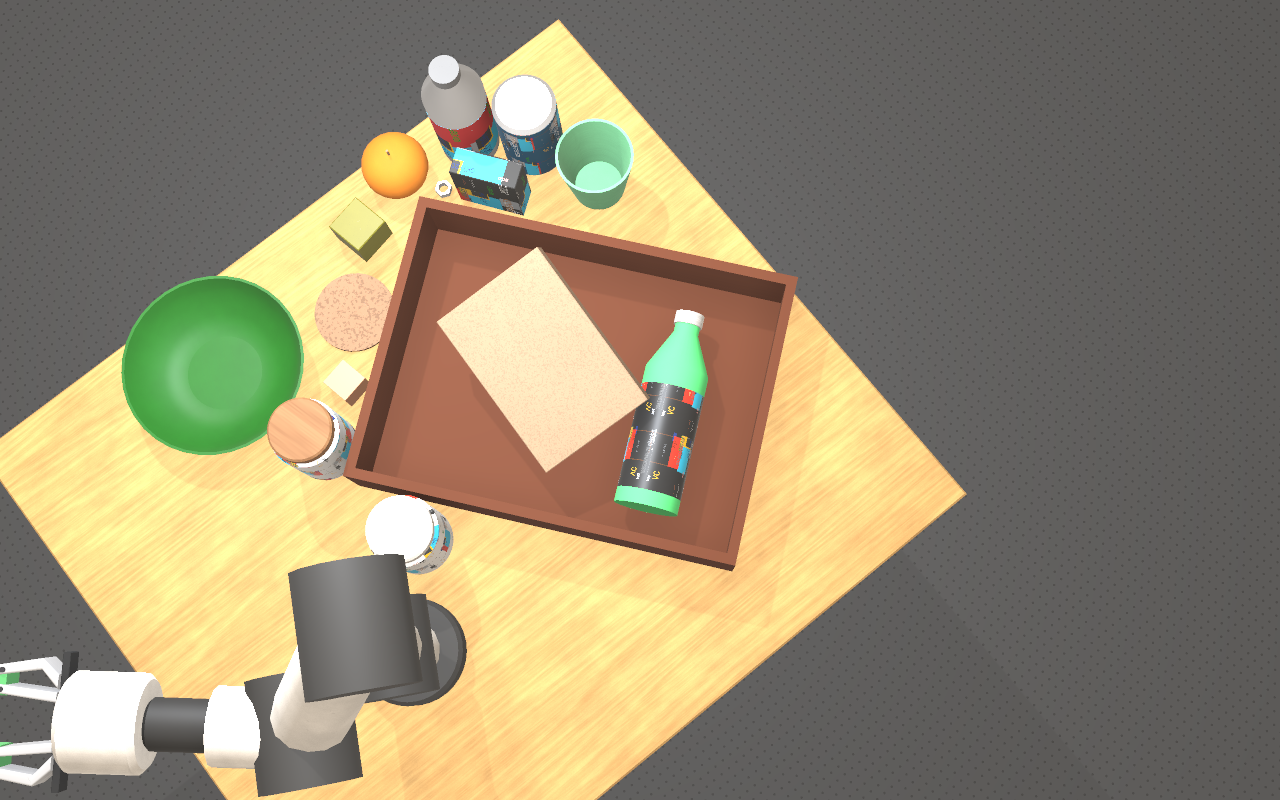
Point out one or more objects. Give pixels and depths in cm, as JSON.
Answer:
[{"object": "bottle", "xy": [459, 108], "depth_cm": 139.4}]

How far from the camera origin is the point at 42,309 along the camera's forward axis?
2.237 meters

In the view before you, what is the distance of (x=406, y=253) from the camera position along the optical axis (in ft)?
4.705

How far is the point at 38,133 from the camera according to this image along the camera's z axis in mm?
2296

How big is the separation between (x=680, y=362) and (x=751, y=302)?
128 millimetres

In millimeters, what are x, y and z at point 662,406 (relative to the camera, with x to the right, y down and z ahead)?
(23, 7, 1402)

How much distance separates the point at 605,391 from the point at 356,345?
292 mm

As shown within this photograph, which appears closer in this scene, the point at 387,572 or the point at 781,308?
the point at 387,572

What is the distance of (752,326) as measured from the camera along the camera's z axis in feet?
4.868

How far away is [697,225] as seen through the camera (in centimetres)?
151.0

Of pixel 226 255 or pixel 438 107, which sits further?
pixel 226 255

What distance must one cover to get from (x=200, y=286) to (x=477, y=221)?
0.303m

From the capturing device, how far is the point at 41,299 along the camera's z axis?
2.240 m

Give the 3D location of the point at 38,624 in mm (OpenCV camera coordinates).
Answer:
(-922, 344, 2138)

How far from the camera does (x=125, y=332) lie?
2.225 metres

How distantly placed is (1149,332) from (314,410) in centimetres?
138.9

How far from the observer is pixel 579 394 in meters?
1.390
